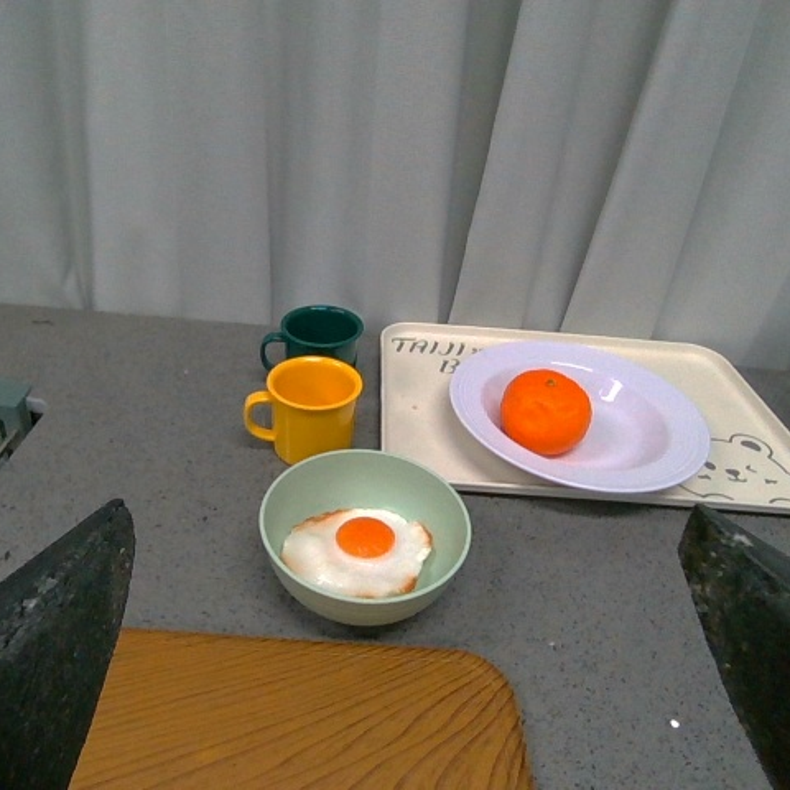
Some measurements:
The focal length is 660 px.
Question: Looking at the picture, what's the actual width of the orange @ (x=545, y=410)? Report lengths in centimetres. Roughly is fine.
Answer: 7 centimetres.

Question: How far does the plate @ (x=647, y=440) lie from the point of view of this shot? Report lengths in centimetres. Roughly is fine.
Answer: 60 centimetres.

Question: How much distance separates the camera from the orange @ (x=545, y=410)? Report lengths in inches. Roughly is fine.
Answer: 21 inches.

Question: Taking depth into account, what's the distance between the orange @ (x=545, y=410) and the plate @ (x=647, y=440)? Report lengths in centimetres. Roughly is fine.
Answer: 13 centimetres.

